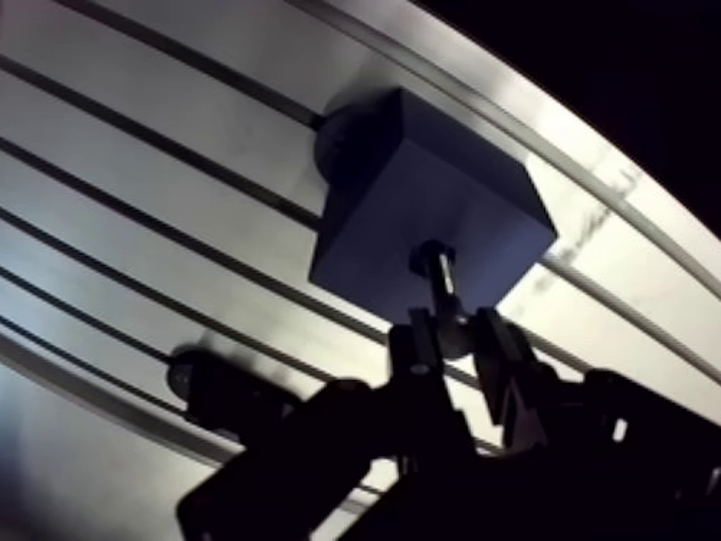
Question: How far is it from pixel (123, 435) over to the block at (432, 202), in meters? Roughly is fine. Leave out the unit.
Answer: 0.33

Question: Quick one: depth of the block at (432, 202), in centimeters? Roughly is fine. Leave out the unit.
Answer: 20

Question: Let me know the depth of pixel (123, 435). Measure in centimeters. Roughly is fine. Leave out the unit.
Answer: 40

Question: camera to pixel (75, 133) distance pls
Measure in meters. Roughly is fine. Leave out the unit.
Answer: 0.27

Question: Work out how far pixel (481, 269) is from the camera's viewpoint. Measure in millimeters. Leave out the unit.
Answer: 216

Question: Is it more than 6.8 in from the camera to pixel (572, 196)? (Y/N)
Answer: Y.

